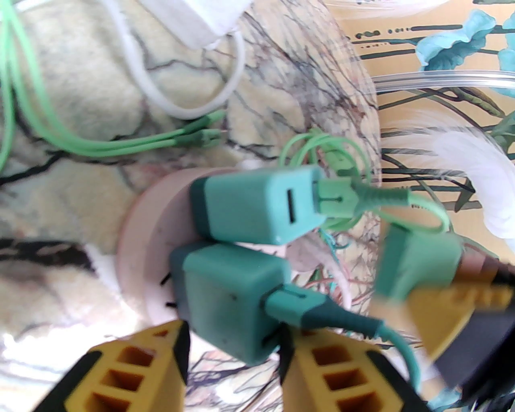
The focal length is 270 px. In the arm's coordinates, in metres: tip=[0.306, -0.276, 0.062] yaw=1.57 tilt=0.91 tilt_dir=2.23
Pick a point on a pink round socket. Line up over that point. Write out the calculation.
Pink round socket: pixel (158, 225)
Where the gripper would land: (220, 322)
Gap right in the image ≈ -0.010 m
Gap up in the image ≈ 0.035 m
Image right, in the arm's axes = (cos(yaw), sin(yaw)) = (cos(1.57), sin(1.57)) = (0.001, 1.000)
Image up, in the arm's axes = (-sin(yaw), cos(yaw)) = (-1.000, 0.001)
Move = gap right × image right + gap up × image up = -0.010 × (0.001, 1.000) + 0.035 × (-1.000, 0.001) = (-0.035, -0.010) m
Goal = tip + move = (0.306, -0.276) + (-0.035, -0.010) = (0.271, -0.286) m
Length of the move = √((-0.035)² + (-0.010)²) = 0.036 m
Lined up already (within 0.02 m)? 0.036 ≥ 0.02, so no
